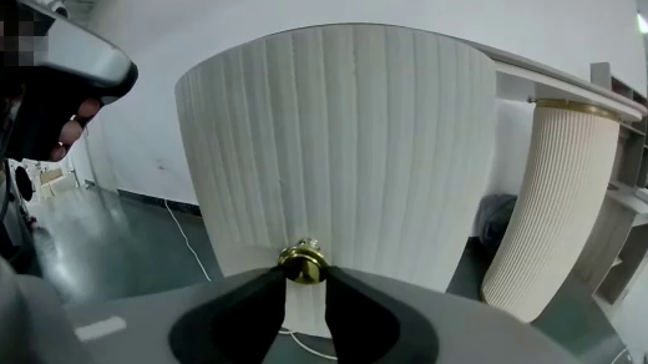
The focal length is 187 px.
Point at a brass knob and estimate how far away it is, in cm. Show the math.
Position in the image: (302, 260)
Opposite edges: (293, 246), (313, 284)
Apparent size = sqrt((313 - 293)^2 + (284 - 246)^2) = 43 px
True size ≈ 2.5 cm
Depth = focal length * true size / apparent size = 187 * 2.5 / 43 = 10.9 cm
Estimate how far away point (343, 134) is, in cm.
9.7
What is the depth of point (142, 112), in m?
1.15
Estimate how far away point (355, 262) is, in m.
0.11
